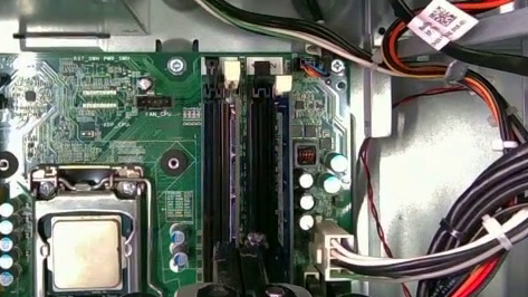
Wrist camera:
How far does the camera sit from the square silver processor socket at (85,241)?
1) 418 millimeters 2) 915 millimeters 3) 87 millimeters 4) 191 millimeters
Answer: 4
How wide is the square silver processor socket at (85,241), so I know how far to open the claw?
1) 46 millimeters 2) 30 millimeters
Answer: 2
